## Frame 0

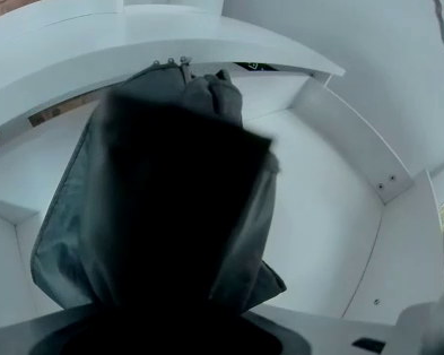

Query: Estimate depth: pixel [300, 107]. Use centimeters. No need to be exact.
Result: 39
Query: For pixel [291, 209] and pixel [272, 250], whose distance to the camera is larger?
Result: pixel [291, 209]
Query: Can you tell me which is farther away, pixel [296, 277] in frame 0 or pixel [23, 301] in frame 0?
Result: pixel [296, 277] in frame 0
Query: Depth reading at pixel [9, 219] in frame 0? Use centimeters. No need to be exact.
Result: 8
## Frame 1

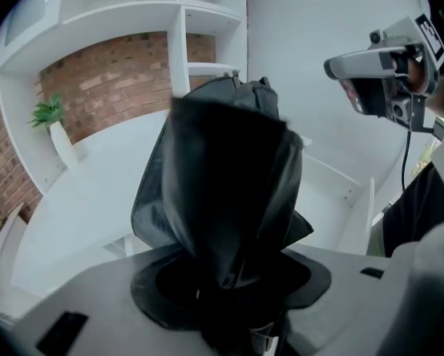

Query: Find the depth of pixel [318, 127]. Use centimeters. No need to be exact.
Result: 58
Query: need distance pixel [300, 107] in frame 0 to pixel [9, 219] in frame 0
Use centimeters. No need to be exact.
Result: 53
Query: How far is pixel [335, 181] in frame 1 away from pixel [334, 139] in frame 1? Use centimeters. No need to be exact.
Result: 42
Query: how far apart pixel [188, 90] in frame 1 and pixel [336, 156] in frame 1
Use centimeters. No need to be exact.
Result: 87
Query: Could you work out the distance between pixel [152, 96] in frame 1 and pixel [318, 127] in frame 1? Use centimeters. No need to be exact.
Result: 99
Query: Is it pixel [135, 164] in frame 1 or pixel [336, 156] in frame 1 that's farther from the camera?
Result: pixel [336, 156] in frame 1
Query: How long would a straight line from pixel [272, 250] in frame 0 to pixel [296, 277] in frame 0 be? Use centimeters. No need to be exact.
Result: 5
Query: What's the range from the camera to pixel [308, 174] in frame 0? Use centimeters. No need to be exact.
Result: 29
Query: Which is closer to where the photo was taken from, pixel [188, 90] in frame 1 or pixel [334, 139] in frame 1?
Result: pixel [188, 90] in frame 1
